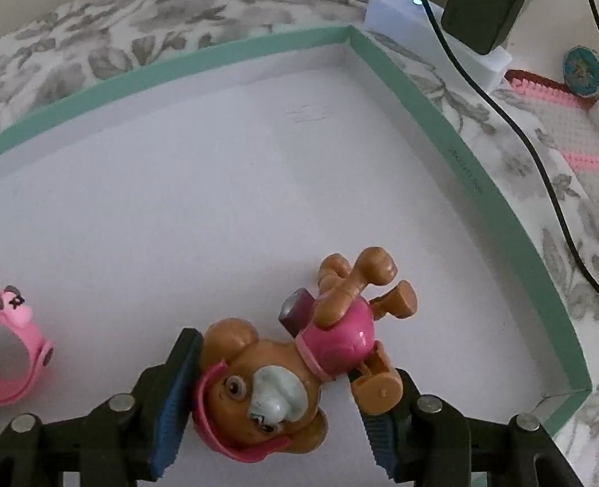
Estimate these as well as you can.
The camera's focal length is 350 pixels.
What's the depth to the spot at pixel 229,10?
237 mm
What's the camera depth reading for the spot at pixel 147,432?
66 mm
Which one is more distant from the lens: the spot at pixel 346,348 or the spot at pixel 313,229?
The spot at pixel 313,229
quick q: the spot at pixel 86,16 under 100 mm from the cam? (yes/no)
No
